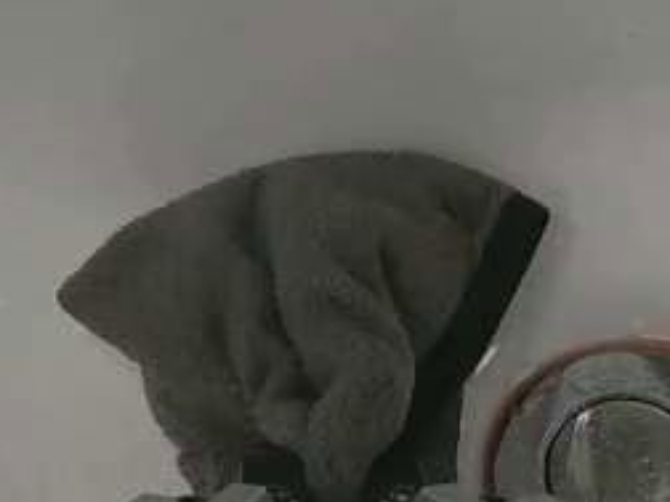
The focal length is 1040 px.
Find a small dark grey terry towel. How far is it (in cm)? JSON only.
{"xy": [307, 306], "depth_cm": 19.0}
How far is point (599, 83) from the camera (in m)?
0.235
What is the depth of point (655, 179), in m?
0.243
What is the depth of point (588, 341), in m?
0.251
